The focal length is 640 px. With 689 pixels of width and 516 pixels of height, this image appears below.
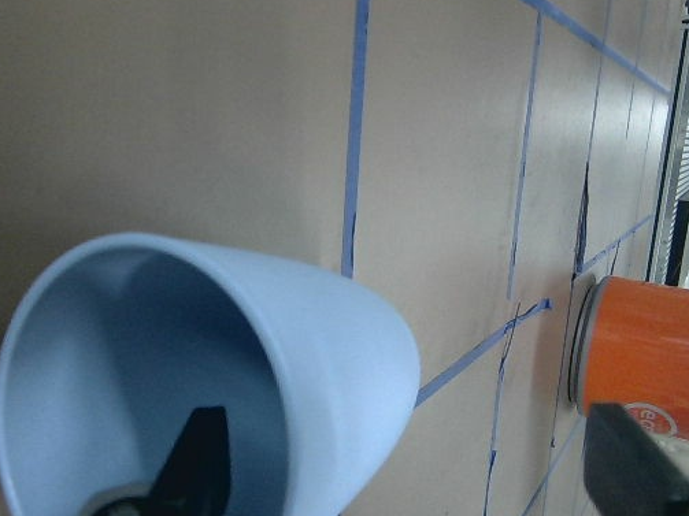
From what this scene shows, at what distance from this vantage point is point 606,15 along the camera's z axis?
606mm

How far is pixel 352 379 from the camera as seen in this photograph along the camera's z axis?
14.6 cm

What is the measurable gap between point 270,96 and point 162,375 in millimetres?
96

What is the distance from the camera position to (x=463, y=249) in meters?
0.387

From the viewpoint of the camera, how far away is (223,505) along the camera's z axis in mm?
141

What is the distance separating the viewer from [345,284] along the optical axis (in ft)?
0.590

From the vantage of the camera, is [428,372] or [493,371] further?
[493,371]

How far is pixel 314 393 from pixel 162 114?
0.093 meters

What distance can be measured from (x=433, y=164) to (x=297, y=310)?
210mm

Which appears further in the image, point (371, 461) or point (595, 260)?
point (595, 260)

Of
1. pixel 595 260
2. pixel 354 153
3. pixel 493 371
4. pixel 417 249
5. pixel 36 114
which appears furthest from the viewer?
pixel 595 260

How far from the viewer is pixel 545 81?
47.1 centimetres

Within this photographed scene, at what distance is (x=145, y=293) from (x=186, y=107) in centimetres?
5.4

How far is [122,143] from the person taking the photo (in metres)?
0.167

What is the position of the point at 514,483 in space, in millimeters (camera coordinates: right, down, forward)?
(162, 216, 606)

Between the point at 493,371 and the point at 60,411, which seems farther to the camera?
the point at 493,371

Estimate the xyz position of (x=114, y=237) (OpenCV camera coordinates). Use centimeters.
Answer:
(-5.2, -0.5, 14.6)

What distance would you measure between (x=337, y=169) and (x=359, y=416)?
0.129 meters

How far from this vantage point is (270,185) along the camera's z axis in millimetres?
221

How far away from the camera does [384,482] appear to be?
13.59 inches

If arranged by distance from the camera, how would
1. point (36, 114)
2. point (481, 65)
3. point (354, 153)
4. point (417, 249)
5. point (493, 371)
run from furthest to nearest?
1. point (493, 371)
2. point (481, 65)
3. point (417, 249)
4. point (354, 153)
5. point (36, 114)

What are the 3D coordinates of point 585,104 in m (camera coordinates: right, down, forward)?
(0.226, -0.144, 0.595)

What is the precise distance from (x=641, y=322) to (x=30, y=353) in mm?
687
